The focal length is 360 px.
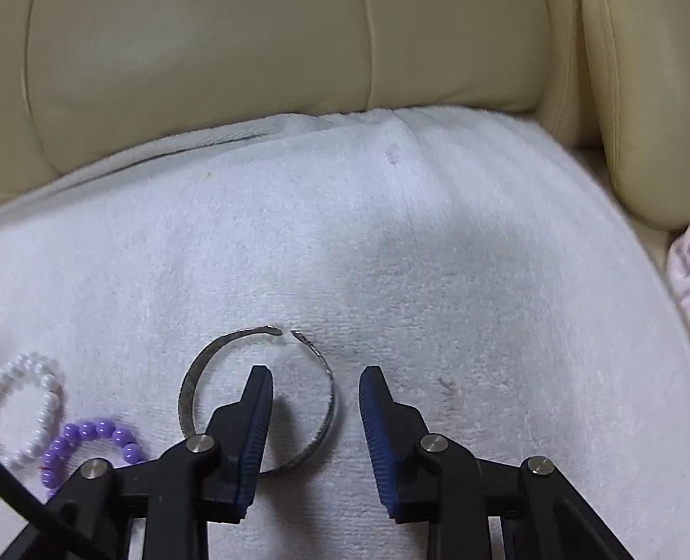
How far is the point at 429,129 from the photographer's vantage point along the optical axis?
0.23 meters

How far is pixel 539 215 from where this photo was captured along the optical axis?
0.594ft

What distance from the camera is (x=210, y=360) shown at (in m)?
0.14

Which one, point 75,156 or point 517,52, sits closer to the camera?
point 75,156

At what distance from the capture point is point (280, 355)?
0.457 ft

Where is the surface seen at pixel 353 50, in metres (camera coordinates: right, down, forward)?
(0.010, -0.164, 0.219)

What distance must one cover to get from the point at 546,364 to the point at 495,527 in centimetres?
6.8

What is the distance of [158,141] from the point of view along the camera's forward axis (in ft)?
0.74

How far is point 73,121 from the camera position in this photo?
0.20 m

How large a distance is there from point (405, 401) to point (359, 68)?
0.22 meters

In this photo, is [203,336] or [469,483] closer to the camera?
[469,483]

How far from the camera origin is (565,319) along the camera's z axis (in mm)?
142

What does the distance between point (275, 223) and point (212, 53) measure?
0.14 metres

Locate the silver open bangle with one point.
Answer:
[191,387]

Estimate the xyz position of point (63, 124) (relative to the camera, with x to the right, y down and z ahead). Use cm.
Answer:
(-21.7, -12.5, 19.6)

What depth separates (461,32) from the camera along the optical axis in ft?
0.75

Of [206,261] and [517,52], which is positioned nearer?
[206,261]

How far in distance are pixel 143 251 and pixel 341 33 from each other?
19.7cm
